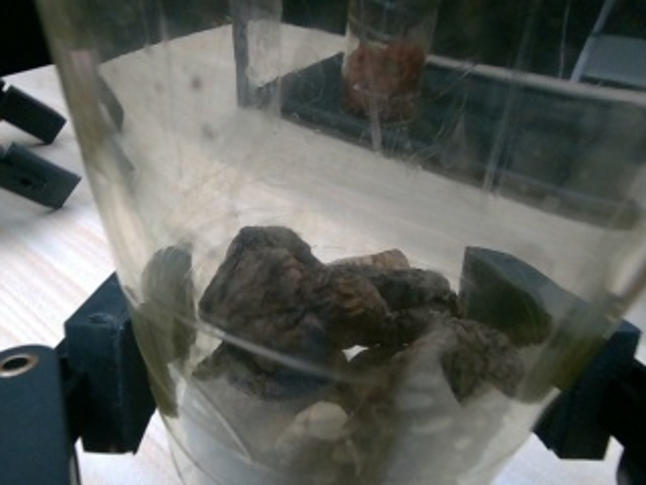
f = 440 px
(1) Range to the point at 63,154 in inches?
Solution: Looks like 11.7 inches.
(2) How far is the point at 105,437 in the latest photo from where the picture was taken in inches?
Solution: 2.8 inches, roughly.
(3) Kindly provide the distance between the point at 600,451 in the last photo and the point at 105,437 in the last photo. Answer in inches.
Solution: About 3.3 inches, straight-line.
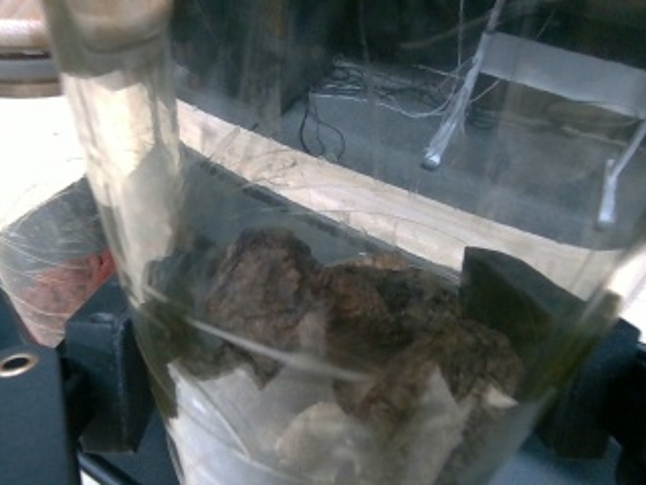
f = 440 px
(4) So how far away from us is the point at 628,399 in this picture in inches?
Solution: Somewhere near 2.8 inches.
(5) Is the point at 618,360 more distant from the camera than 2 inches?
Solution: Yes
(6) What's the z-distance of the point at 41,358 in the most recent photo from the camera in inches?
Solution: It's roughly 2.4 inches from the lens.
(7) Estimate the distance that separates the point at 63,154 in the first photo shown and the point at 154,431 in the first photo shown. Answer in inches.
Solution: That's roughly 9.3 inches.
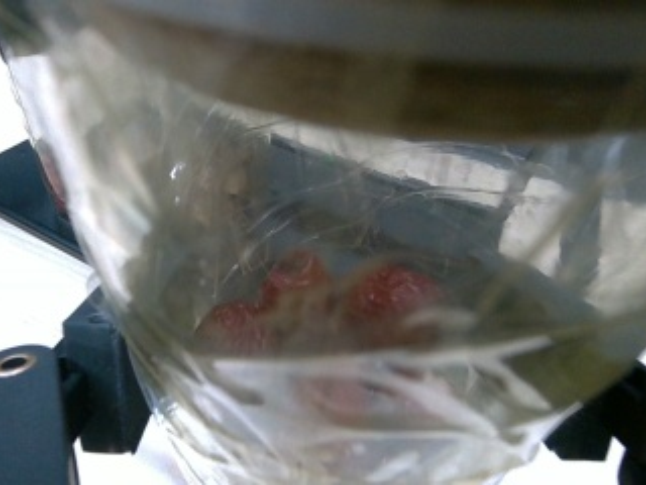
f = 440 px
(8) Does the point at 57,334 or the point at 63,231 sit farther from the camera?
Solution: The point at 63,231 is the farther one.
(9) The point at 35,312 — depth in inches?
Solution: I'd say 9.9 inches.
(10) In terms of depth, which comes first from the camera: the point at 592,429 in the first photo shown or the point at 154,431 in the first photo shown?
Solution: The point at 592,429 in the first photo shown is in front.
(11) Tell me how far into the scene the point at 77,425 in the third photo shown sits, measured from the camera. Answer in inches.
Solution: I'd estimate 2.6 inches.
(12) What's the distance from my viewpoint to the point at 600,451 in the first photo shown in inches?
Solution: It's about 3.1 inches away.
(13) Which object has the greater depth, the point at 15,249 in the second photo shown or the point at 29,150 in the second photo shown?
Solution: The more distant is the point at 15,249 in the second photo shown.
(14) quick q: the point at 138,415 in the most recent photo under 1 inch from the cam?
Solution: No
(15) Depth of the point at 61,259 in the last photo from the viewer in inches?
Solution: Roughly 11.1 inches.
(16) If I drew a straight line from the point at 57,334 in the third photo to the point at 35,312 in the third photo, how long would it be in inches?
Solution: I get 1.0 inches.
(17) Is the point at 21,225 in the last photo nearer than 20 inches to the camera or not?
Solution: Yes
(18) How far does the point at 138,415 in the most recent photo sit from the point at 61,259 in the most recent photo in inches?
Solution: About 10.0 inches apart.
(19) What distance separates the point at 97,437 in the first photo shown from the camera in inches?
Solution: 2.8 inches from the camera.
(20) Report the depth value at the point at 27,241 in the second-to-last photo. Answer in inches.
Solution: Around 4.8 inches.
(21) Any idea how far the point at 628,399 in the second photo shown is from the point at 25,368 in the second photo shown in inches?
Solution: About 3.5 inches.
